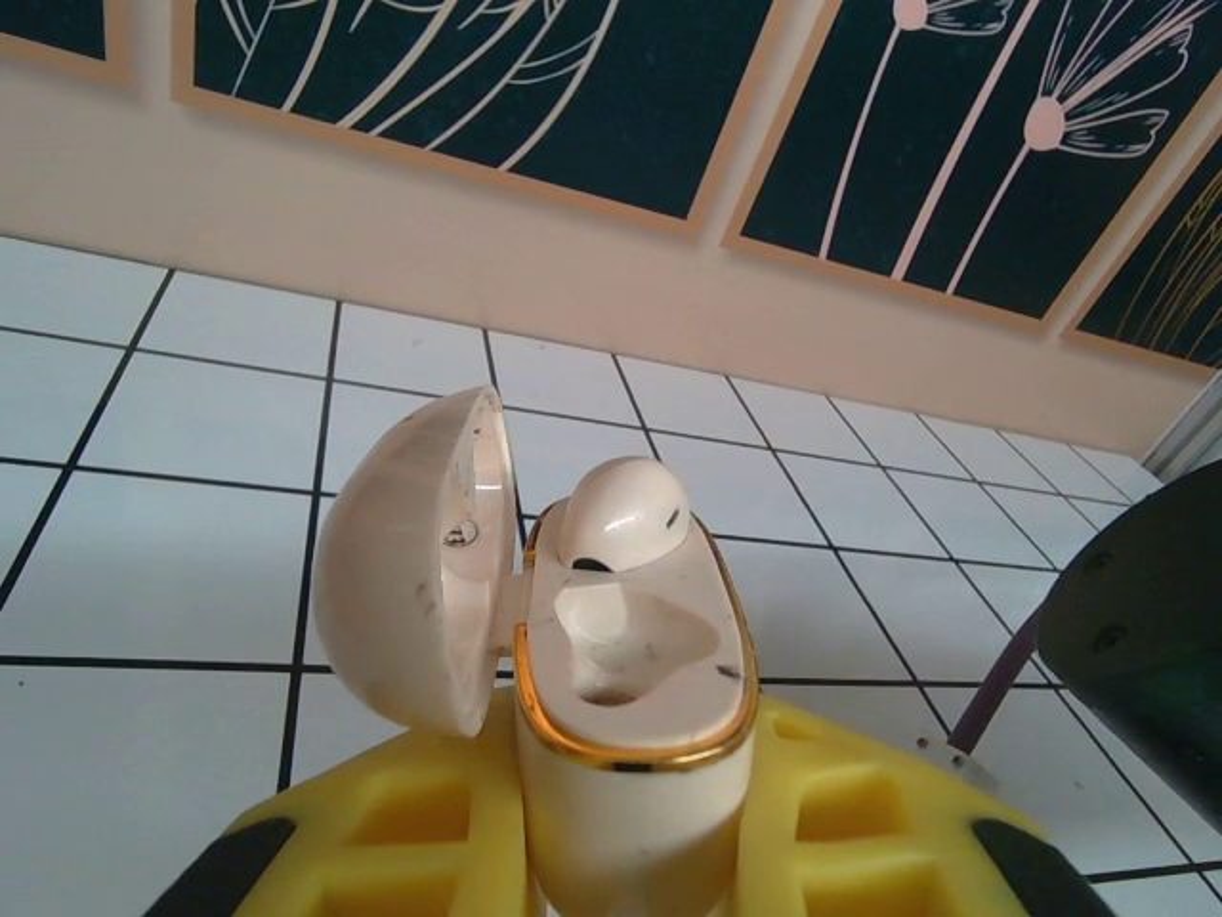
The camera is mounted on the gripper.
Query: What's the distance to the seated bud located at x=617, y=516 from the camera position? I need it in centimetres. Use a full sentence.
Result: Measured from the camera, the seated bud located at x=617, y=516 is 8.3 cm away.
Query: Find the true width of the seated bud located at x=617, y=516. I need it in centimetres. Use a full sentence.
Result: Measured across, the seated bud located at x=617, y=516 comes to 1.5 cm.
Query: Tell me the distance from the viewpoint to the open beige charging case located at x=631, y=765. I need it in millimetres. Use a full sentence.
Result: The distance between the lens and the open beige charging case located at x=631, y=765 is 59 mm.
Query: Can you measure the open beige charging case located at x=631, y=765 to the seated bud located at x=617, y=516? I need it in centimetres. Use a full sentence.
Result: The straight-line distance between the open beige charging case located at x=631, y=765 and the seated bud located at x=617, y=516 is 3.0 cm.
